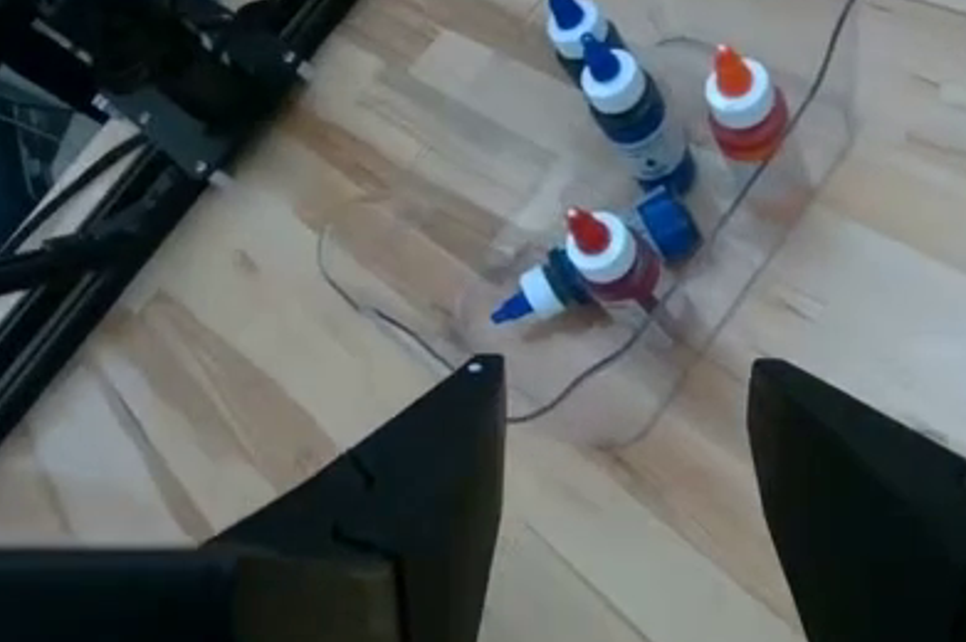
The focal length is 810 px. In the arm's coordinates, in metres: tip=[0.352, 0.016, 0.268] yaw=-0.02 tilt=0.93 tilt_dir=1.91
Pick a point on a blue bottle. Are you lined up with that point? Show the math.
Blue bottle: pixel (638, 127)
Going straight down, the gripper lands at: (873, 586)
Offset right in the image ≈ -0.066 m
Offset up in the image ≈ 0.205 m
Image right, in the arm's axes = (cos(yaw), sin(yaw)) = (cos(-0.02), sin(-0.02)) = (1.000, -0.020)
Image up, in the arm's axes = (-sin(yaw), cos(yaw)) = (0.020, 1.000)
Move = offset right · image right + offset up · image up = -0.066 · (1.000, -0.020) + 0.205 · (0.020, 1.000) = (-0.062, 0.206) m
Target = tip + move = (0.352, 0.016) + (-0.062, 0.206) = (0.290, 0.222) m
Length of the move = √((-0.062)² + 0.206²) = 0.215 m
Lined up (within 0.02 m)? 0.215 ≥ 0.02, so no
